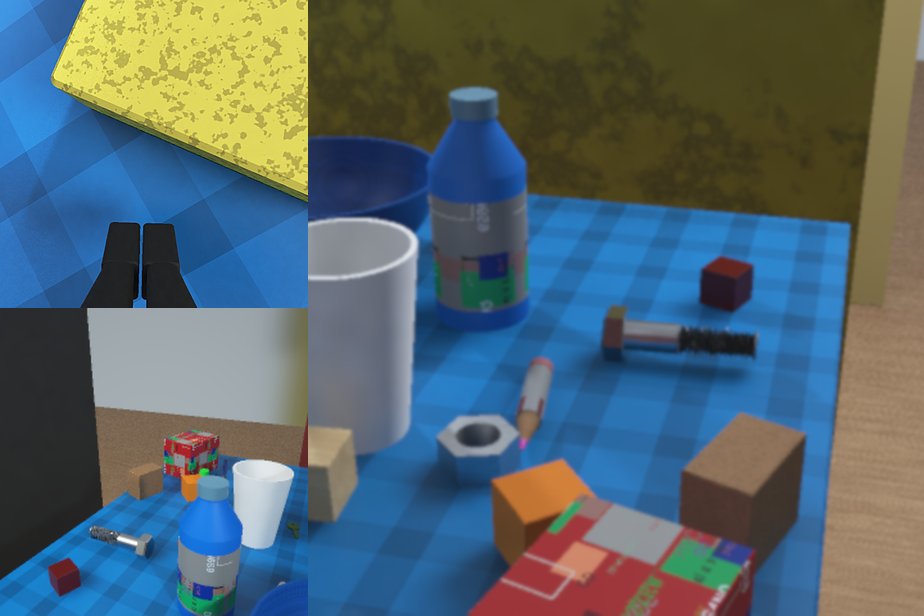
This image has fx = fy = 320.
Q: Find the distance between the sponge at <262, 90> and pixel <124, 206>. (Unit: cm)
A: 7.1 cm
Q: From the camera, how far is the sponge at <262, 90>? (Unit: cm)
A: 9.0 cm
Q: Checking: how far is pixel <280, 223> from my camera right now? (Unit: cm)
A: 12.1 cm
Q: Estimate the true distance between pixel <130, 55> and pixel <54, 119>. (Unit: cm)
A: 5.9 cm
Q: How far away from the viewer does pixel <45, 39> sit? (Unit: cm)
A: 14.4 cm
Q: Which sits in front relative to the camera, pixel <47, 23> or pixel <247, 237>?
A: Pixel <247, 237>
Q: Range to pixel <124, 206>? (Unit: cm)
A: 13.2 cm
